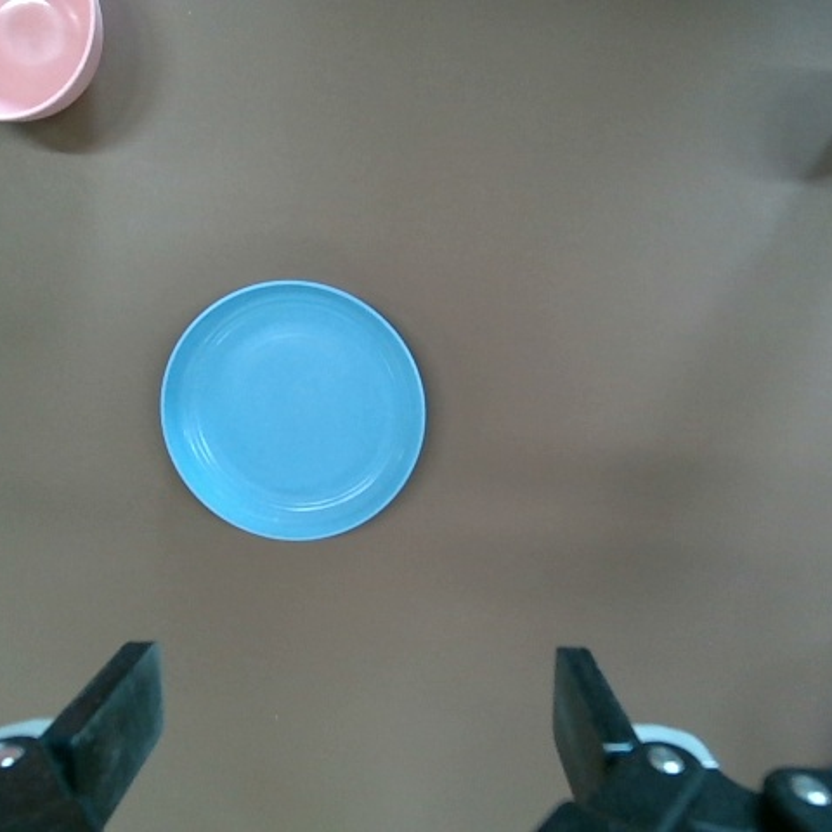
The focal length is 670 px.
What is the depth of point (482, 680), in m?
0.574
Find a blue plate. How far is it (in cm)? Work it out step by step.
Pixel: (293, 409)
Opposite edges: (160, 410), (427, 410)
Size in the image = 427 - 160 = 267 px
Actual size ≈ 20.4 cm
Distance = focal length · actual size / size in the image = 670 · 20.4 / 267 = 51.2 cm
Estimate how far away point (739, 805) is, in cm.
10.0
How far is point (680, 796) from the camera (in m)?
0.096
